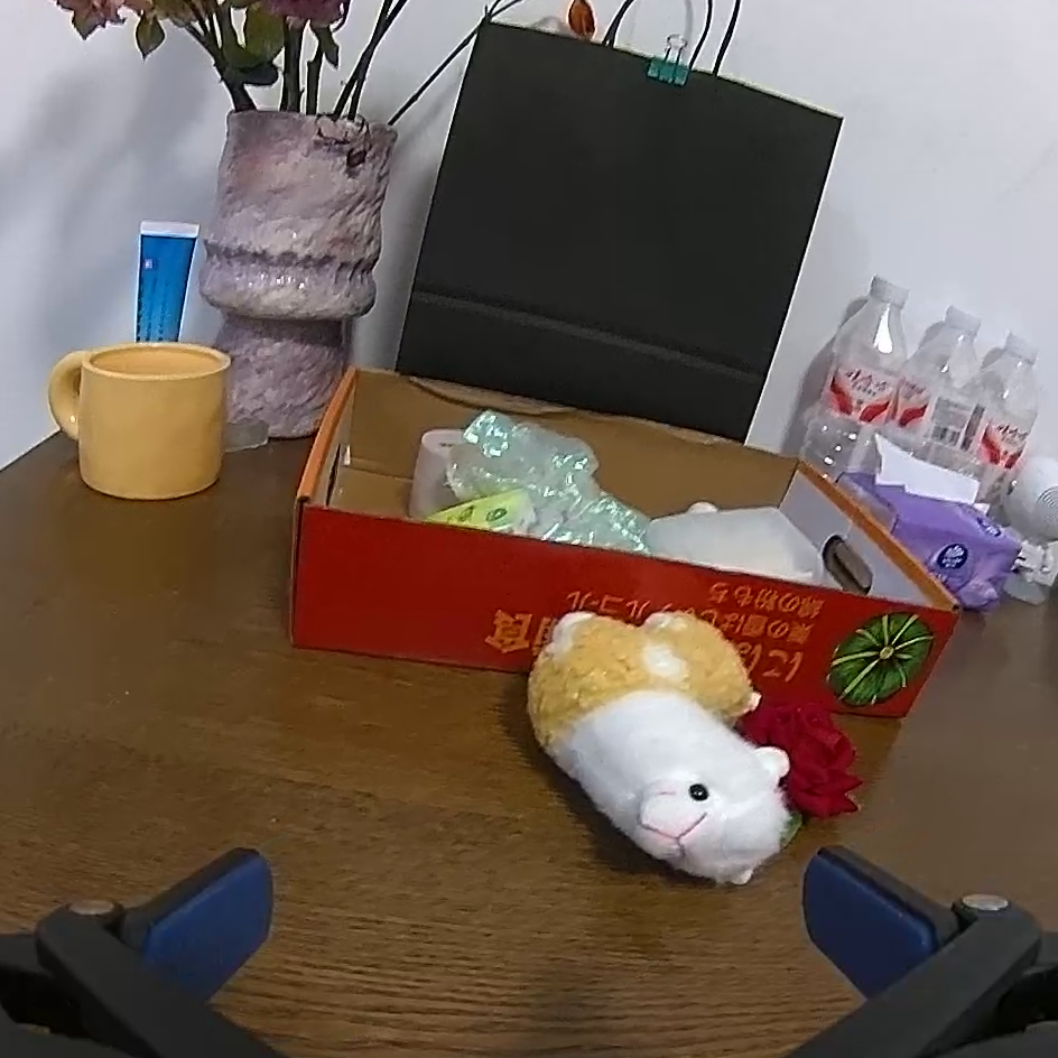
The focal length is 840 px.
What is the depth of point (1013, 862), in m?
0.348
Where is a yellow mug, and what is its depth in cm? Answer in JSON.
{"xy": [139, 410], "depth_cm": 42.8}
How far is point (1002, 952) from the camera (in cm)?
8.1
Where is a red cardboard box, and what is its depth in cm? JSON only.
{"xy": [381, 582], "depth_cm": 35.1}
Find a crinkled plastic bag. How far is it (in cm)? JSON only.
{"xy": [500, 451], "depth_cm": 45.0}
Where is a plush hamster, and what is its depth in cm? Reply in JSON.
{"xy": [631, 708], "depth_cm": 29.6}
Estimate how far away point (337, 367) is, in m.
0.604
